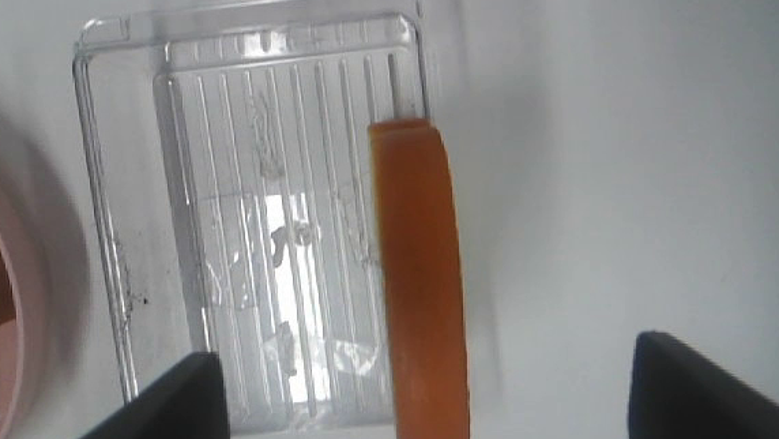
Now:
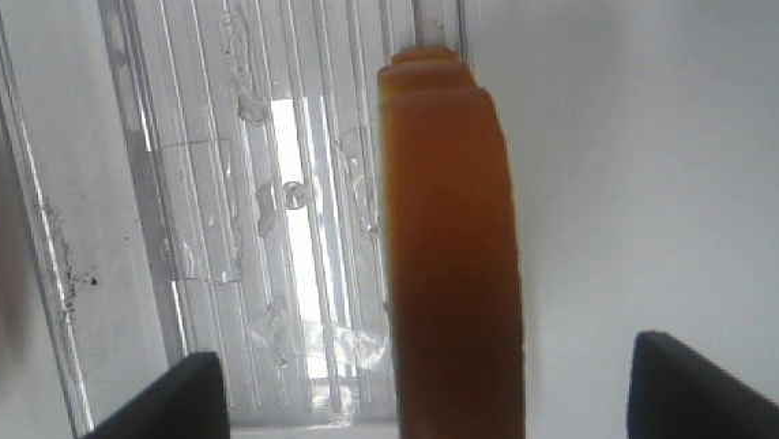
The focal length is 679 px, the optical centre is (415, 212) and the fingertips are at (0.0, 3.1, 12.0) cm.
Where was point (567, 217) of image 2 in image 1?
[516, 248]
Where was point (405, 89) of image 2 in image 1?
[382, 131]
